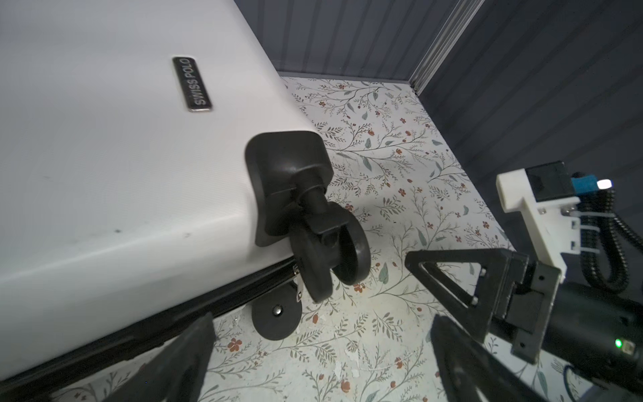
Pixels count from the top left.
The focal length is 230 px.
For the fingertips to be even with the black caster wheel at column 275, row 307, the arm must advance 12 cm.
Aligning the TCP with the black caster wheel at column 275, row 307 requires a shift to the left.
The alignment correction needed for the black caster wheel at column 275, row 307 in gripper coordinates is 5 cm to the left and 13 cm down.
